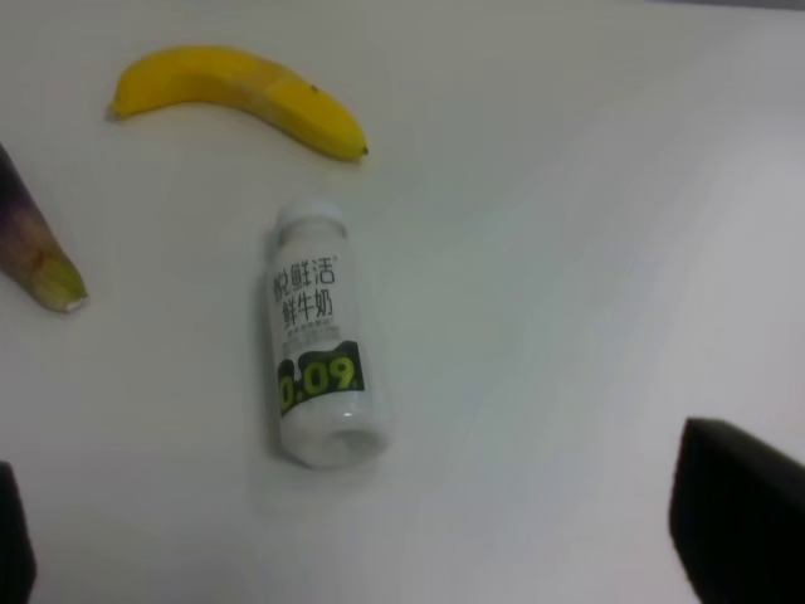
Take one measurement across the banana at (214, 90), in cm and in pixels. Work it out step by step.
True size ≈ 15.0 cm
Edges: (123, 74), (351, 115)
Apparent size = √((351 − 123)² + (115 − 74)²) = 232 px
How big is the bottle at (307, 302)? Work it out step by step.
True size ≈ 14.9 cm
Edges: (288, 206), (340, 466)
Apparent size = √((340 − 288)² + (466 − 206)²) = 265 px
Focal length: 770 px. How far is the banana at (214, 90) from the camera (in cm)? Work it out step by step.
Depth = focal length × true size / apparent size = 770 × 15.0 / 232 = 49.8 cm
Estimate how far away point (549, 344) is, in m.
0.43
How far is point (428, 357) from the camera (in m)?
0.43
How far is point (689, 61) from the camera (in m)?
0.57
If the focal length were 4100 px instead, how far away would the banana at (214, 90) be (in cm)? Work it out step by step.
Depth = focal length × true size / apparent size = 4100 × 15.0 / 232 = 265.1 cm
